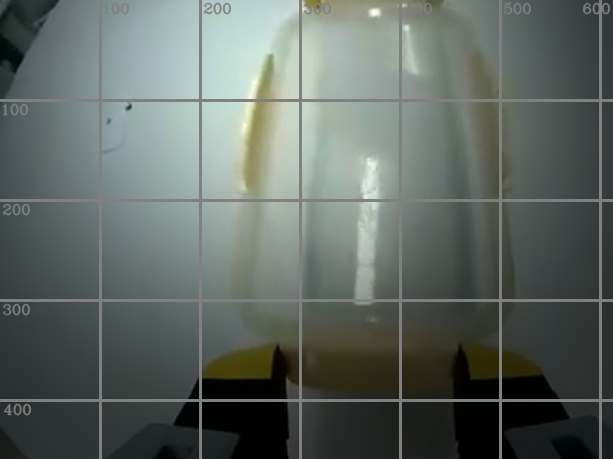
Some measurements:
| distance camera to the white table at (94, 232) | 33cm |
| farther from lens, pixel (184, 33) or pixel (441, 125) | pixel (184, 33) |
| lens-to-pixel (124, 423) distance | 27cm |
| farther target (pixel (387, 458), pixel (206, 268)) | pixel (206, 268) |
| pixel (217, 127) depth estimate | 31cm |
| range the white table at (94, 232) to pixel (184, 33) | 26cm |
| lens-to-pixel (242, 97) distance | 31cm |
